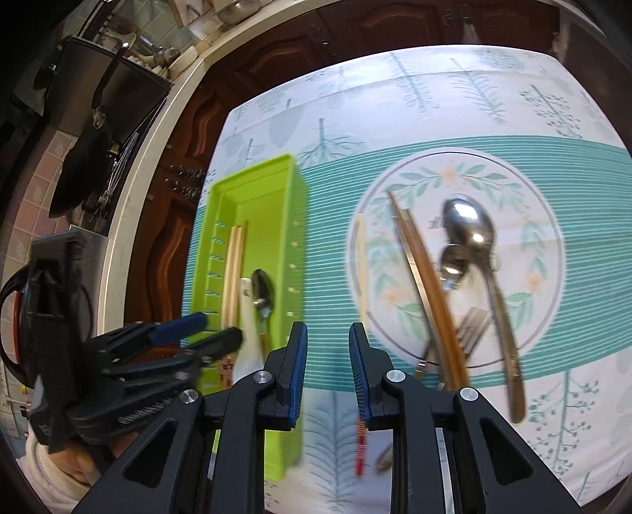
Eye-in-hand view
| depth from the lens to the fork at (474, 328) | 6.2 in |
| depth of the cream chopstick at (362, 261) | 8.2 in |
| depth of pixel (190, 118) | 17.3 in |
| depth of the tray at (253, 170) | 9.2 in |
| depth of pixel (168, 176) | 15.6 in |
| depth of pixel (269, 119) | 12.6 in |
